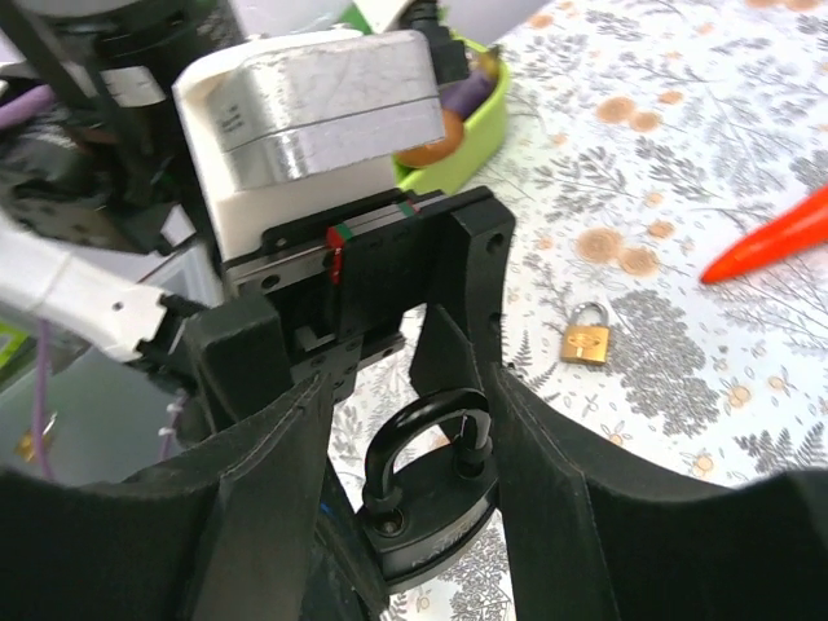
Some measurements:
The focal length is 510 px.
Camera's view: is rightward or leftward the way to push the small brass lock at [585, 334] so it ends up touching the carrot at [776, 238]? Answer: rightward
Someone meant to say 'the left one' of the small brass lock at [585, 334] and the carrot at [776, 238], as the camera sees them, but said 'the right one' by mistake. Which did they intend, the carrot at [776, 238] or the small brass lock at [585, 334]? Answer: the small brass lock
